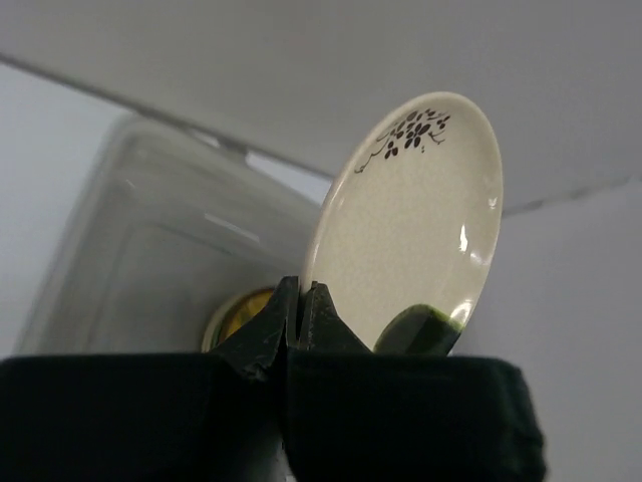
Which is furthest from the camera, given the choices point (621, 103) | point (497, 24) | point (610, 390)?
point (610, 390)

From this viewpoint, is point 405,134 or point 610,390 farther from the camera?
point 610,390

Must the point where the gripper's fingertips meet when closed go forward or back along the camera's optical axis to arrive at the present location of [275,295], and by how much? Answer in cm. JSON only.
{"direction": "back", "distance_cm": 2.6}

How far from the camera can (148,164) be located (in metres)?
0.428

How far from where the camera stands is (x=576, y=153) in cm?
57.3

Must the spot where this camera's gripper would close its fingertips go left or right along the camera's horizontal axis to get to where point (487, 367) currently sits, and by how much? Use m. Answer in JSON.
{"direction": "right", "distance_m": 0.020}

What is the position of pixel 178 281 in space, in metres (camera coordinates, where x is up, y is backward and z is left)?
(-0.040, -0.428, 0.156)

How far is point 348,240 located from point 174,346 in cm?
30.8

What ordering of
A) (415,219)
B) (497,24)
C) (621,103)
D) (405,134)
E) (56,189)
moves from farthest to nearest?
(621,103), (56,189), (497,24), (415,219), (405,134)

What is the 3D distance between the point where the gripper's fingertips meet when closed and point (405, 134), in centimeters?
8.6

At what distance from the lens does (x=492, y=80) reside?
410 mm

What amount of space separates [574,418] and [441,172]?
0.674 metres

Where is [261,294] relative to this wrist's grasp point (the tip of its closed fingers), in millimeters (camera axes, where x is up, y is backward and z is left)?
(-41, -303, 62)

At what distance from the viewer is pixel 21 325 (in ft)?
1.070

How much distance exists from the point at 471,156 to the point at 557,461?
705mm

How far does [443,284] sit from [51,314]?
0.329 m

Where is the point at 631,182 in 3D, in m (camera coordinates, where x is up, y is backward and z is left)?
(0.104, -0.647, -0.516)

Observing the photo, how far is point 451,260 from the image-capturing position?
9.47 inches

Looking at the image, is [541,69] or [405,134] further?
[541,69]

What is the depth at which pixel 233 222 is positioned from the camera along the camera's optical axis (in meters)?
0.490

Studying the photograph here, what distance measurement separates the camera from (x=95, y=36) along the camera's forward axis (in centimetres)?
34.1

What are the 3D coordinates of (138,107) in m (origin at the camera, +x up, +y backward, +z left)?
(0.150, -0.431, 0.201)

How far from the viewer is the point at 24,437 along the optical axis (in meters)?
0.030

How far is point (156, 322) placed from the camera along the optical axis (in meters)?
0.404

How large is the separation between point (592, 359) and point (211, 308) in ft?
2.065

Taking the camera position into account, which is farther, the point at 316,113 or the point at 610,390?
the point at 610,390

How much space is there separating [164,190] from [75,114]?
4.29 inches
